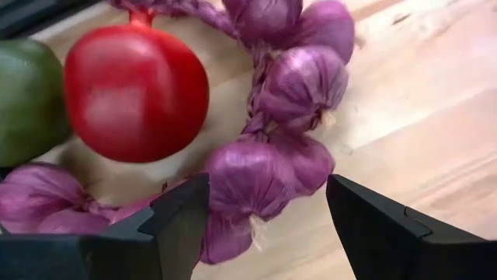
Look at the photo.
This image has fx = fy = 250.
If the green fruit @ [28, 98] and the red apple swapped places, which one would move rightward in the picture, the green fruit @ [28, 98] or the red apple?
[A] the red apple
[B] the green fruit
B
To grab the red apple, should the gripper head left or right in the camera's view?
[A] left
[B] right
A
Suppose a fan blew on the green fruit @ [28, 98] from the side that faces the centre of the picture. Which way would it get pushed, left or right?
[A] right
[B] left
B
